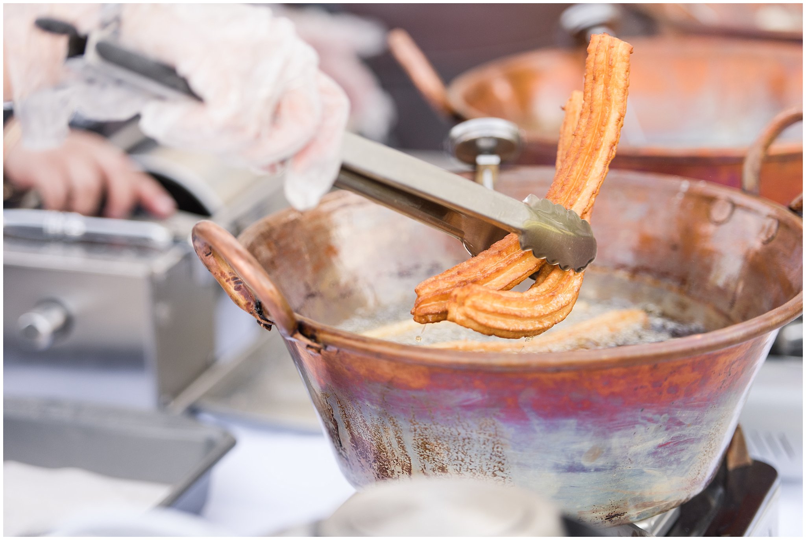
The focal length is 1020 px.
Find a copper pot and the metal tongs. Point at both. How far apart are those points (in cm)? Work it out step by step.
Copper pot: at (663, 105), depth ~ 97.8 cm
Metal tongs: at (387, 172), depth ~ 47.2 cm
Gap across the image ~ 28.0 cm
Depth gap = 97.8 - 47.2 = 50.6 cm
Straight-line distance = sqrt(gap across the image**2 + depth gap**2) = sqrt(28.0**2 + 50.6**2) = 57.8 cm
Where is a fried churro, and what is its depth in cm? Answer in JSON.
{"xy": [569, 189], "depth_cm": 54.9}
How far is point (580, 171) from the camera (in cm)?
55.1
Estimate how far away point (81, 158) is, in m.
0.927
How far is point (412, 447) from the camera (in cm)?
49.5
